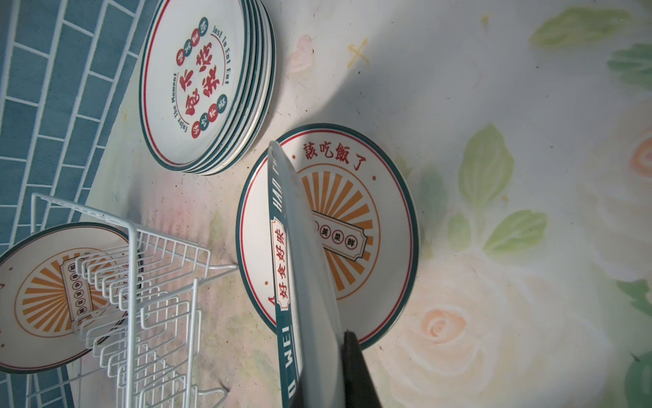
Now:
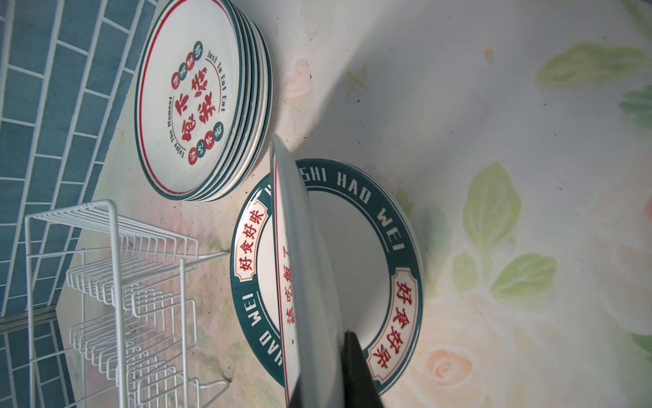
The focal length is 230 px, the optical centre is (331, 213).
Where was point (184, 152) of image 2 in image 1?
[187, 127]
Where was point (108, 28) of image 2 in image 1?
[113, 11]
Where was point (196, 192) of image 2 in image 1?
[197, 163]
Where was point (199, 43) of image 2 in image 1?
[204, 19]
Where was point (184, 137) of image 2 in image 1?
[188, 111]
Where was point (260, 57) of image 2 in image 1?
[265, 29]
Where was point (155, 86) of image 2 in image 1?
[160, 63]
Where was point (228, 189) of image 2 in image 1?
[229, 162]
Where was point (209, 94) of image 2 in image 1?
[213, 68]
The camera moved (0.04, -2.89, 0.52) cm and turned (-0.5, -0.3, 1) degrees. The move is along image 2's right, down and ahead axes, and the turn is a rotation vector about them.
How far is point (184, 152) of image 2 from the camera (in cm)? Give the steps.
Match in image 1: (187, 127)
Lens distortion: small
Without the rotation = (187, 127) rotated by (0.5, 0.3, -1) degrees = (187, 128)
Parallax in y = 128 - 152 = -24 px
Pixels from centre = 128 - 213 = -85 px
Depth = (focal length * move down - pixels from centre * move ahead) / parallax = (230 * (-2.89) - (-85) * 0.52) / (-24) = (-664.7 - (-44.2)) / (-24) = -620.5 / (-24) = 25.9 cm
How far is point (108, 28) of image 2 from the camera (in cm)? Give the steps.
Match in image 1: (113, 11)
Lens distortion: small, but non-square pixels can throw off triangulation
Depth by eye: about 38.5 cm
